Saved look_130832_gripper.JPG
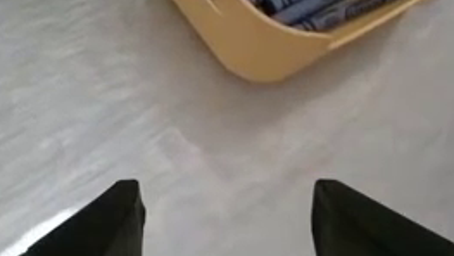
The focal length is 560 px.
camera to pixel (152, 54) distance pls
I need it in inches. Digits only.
10.3
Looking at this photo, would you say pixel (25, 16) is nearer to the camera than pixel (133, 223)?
no
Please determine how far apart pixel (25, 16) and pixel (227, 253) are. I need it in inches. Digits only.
5.5
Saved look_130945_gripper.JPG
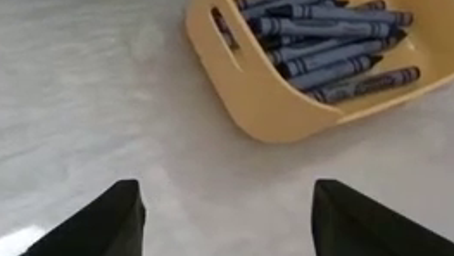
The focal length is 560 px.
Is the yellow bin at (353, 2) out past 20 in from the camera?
no
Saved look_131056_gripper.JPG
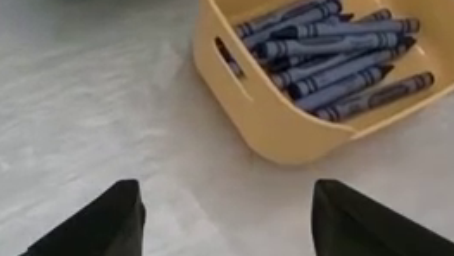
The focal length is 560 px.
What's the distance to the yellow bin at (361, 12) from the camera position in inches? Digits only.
13.3
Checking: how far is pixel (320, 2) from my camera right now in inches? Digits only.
12.6
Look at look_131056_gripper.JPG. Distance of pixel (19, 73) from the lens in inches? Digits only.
10.3
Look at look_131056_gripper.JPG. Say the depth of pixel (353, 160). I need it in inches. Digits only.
11.7
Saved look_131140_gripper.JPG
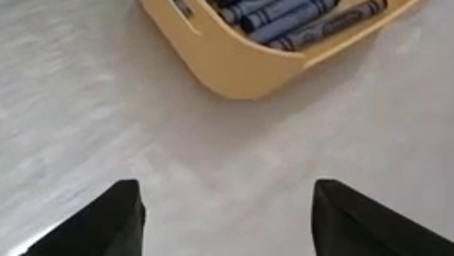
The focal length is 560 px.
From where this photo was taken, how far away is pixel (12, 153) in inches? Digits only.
9.1
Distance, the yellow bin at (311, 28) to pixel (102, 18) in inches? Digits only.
4.2
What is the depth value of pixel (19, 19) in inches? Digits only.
10.1
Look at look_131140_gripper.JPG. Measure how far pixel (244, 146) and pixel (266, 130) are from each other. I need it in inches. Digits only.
0.6
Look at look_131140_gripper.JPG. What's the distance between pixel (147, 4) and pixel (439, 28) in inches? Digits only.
6.9
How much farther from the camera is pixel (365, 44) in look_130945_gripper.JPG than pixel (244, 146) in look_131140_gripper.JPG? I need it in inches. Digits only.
1.9
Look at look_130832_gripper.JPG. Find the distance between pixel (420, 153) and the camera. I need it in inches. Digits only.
11.2
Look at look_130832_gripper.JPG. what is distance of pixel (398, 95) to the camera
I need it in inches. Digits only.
11.5
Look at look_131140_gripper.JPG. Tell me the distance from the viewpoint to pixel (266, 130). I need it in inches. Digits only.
10.8
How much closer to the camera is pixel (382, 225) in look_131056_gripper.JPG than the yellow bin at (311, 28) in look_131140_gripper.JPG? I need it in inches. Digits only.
8.2
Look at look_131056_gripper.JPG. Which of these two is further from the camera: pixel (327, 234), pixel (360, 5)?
pixel (360, 5)
